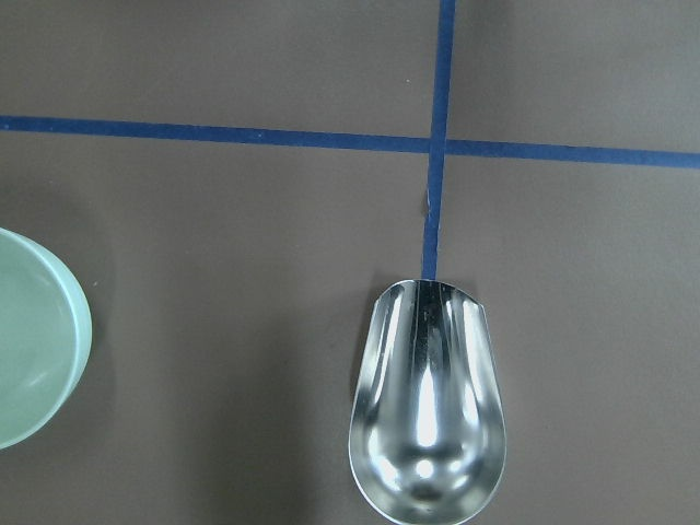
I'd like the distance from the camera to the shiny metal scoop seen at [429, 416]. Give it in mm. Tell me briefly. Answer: The shiny metal scoop seen at [429, 416] is at a depth of 317 mm.
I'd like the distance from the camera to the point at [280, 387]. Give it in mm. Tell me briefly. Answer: The point at [280, 387] is at a depth of 342 mm.
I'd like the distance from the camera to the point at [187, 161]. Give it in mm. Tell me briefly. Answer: The point at [187, 161] is at a depth of 335 mm.
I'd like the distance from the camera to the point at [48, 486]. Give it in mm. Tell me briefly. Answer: The point at [48, 486] is at a depth of 347 mm.
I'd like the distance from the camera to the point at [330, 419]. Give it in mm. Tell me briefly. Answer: The point at [330, 419] is at a depth of 343 mm.
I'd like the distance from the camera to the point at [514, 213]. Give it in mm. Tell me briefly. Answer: The point at [514, 213] is at a depth of 335 mm.
